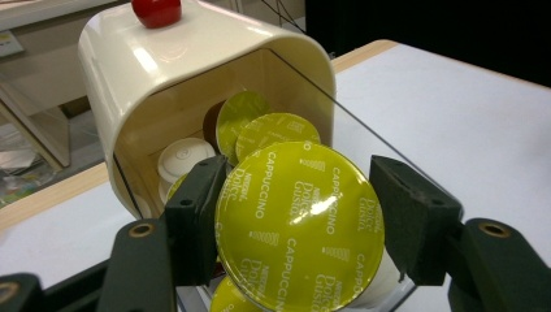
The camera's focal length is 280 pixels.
Q1. Guess how far pixel (x=203, y=169) is from the lens. Use inches. Answer in JSON.
A1. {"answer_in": 3.6}

Q2. Depth reading at pixel (x=20, y=126) (inches)? Answer in JSON.
A2. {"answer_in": 53.1}

Q3. Point to the cream holder, then give the depth in inches. Answer in JSON.
A3. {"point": [195, 72], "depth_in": 4.4}

